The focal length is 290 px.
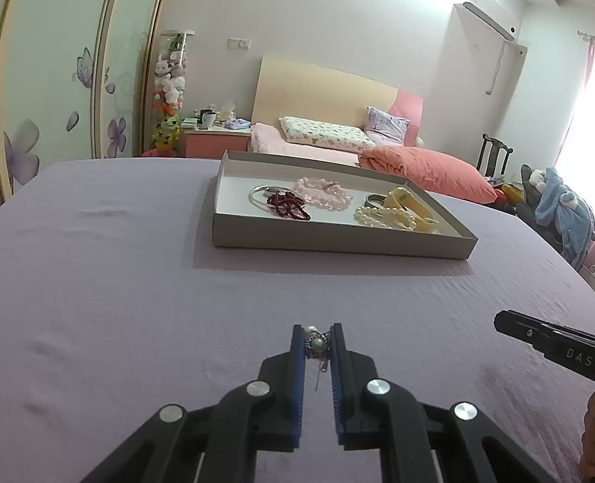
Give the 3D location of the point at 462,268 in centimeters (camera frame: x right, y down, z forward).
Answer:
(21.2, 3.2, 32.1)

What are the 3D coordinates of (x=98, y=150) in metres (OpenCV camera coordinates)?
(-1.063, -0.503, 1.183)

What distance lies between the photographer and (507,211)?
1.996 metres

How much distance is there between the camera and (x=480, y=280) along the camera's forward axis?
0.306 meters

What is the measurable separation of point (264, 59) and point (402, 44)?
1.212 m

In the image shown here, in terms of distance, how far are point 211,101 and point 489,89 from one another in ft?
9.253

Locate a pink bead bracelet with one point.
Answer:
(323, 192)

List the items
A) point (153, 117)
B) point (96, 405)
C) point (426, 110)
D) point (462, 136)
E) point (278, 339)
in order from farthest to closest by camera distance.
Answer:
point (462, 136) → point (426, 110) → point (153, 117) → point (278, 339) → point (96, 405)

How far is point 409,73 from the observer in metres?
2.096

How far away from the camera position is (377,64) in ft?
6.638

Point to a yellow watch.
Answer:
(411,205)

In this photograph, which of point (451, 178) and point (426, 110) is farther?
point (426, 110)

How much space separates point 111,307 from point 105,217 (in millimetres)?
144

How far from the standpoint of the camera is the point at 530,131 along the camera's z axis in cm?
205.2

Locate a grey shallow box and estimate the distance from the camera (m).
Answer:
(342,240), 0.281 m

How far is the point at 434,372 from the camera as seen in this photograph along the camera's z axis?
0.180 meters

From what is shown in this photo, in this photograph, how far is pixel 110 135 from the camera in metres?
1.317

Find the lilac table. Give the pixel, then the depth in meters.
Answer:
(111, 286), 0.192 meters

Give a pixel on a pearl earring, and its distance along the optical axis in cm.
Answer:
(317, 345), 11.7 cm

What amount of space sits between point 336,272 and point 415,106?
255.2 centimetres

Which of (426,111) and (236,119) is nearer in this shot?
(236,119)

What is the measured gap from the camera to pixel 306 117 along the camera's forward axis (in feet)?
6.983

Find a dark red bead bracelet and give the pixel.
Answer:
(289, 205)
